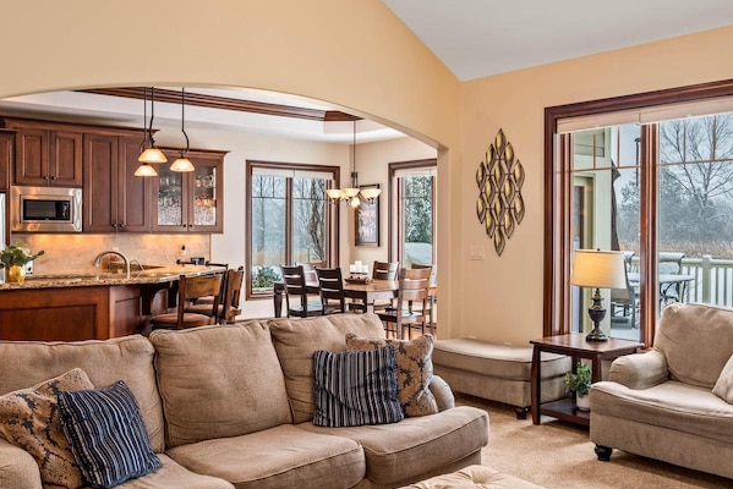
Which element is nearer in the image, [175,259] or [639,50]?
[639,50]

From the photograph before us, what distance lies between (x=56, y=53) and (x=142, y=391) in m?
2.33

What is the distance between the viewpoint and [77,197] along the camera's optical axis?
7395mm

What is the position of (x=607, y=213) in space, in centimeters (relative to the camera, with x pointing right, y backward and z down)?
(191, -539, -25)

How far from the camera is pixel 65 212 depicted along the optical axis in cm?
731

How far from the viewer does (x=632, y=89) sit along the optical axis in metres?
5.08

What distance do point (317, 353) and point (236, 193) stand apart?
584cm

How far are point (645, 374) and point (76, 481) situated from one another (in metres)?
3.35

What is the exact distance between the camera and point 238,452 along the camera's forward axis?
292 centimetres

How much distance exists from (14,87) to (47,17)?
1.57 ft

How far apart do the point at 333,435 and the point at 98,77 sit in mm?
2696

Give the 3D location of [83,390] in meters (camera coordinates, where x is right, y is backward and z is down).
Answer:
(-1.10, -2.66, 0.57)

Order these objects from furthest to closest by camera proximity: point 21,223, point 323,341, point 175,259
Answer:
point 175,259
point 21,223
point 323,341

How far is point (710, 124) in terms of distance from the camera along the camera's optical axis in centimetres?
478

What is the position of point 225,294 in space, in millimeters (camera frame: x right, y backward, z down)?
(-1162, -5617, 409)

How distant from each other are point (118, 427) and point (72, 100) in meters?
5.53

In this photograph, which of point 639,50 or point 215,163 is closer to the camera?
point 639,50

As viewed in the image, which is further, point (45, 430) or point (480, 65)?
point (480, 65)

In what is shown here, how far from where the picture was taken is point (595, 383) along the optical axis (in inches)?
177

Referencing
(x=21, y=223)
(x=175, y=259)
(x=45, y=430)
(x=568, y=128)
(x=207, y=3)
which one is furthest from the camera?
(x=175, y=259)

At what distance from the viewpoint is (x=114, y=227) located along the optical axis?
769 cm

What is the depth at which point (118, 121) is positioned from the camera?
7886 millimetres

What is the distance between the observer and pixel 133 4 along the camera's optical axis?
14.4 ft
